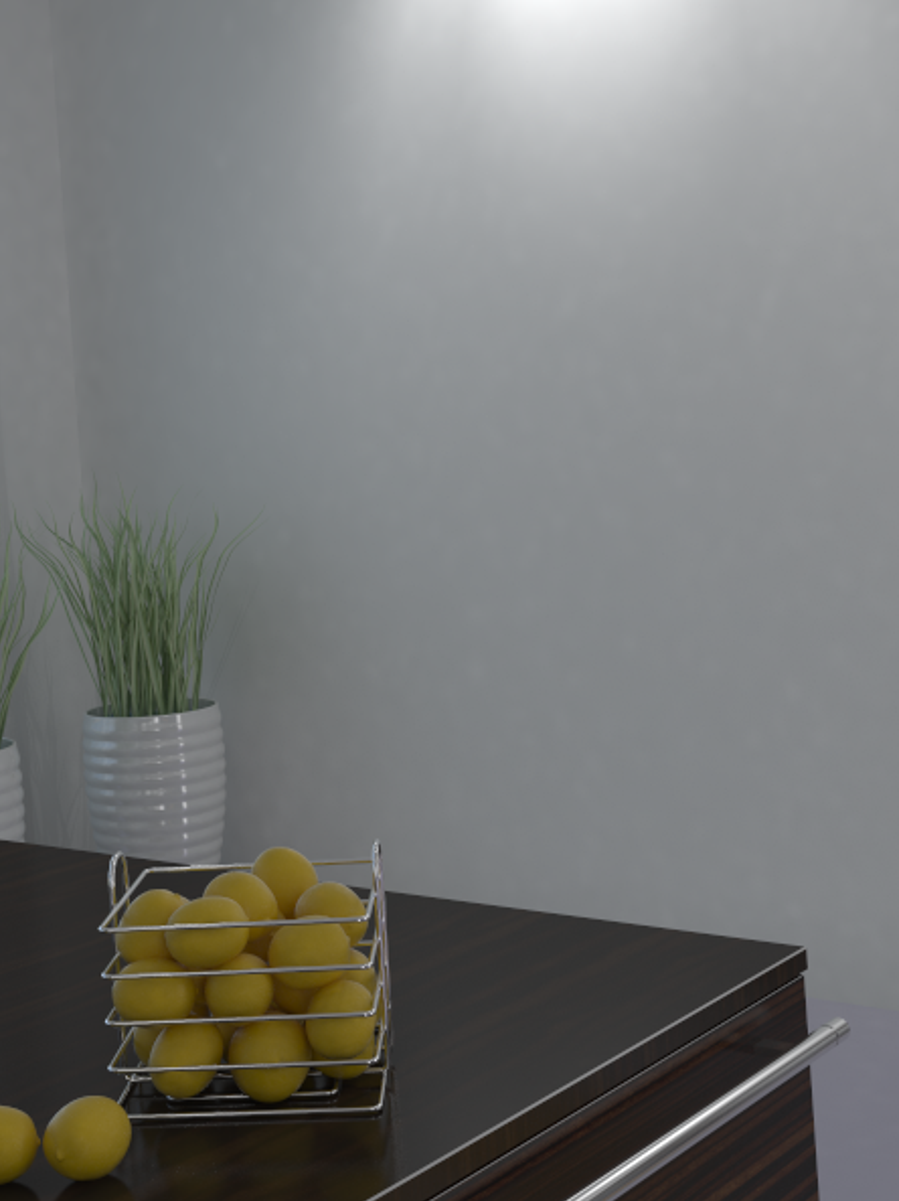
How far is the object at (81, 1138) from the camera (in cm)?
120.6
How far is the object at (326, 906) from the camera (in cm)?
139.1
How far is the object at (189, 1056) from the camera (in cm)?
132.6
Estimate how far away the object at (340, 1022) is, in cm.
131.8
